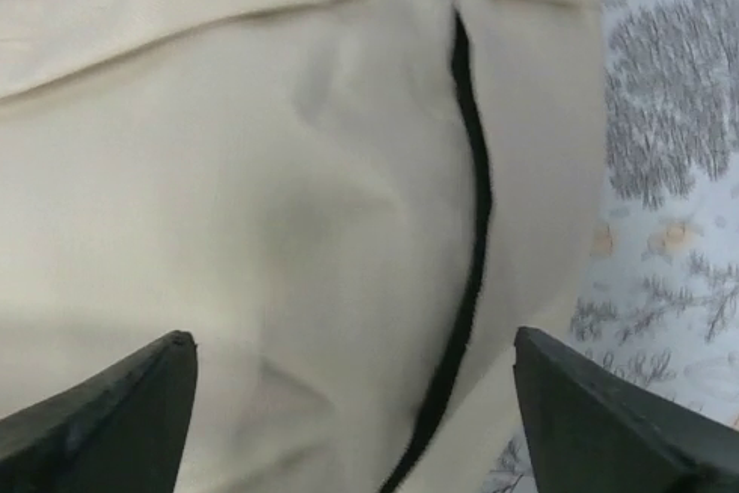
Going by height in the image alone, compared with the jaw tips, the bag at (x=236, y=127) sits higher.
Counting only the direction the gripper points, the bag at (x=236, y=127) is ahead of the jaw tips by 6.7 centimetres.
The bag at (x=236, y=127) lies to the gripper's left.
